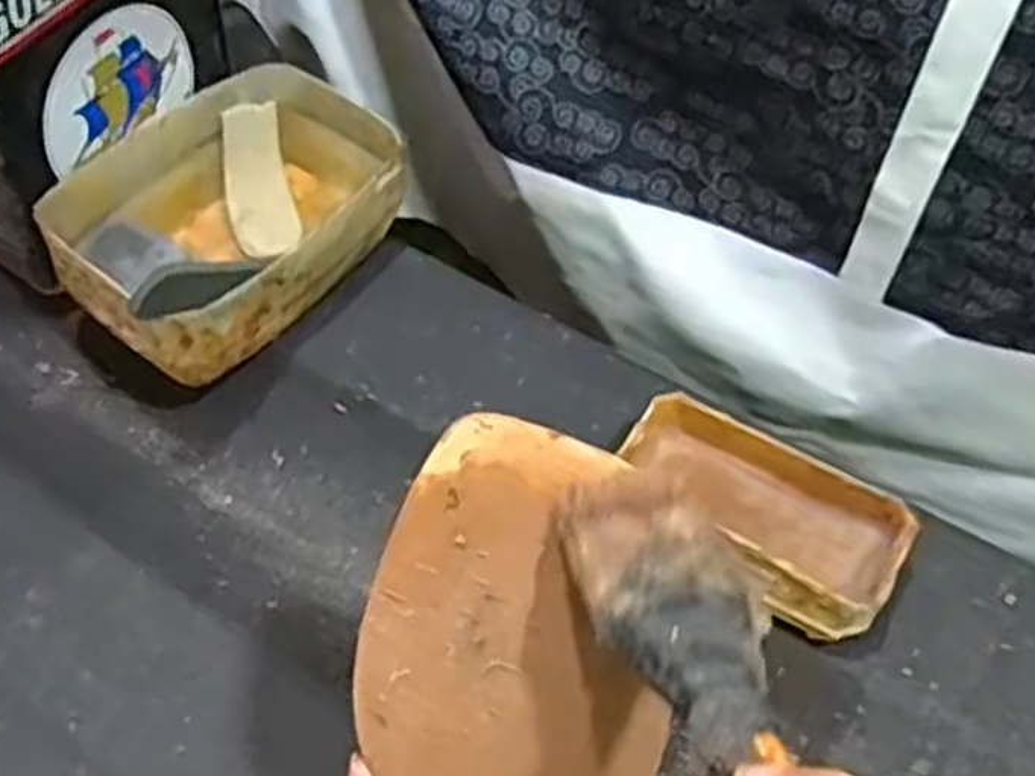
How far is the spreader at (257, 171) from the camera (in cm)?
64.6
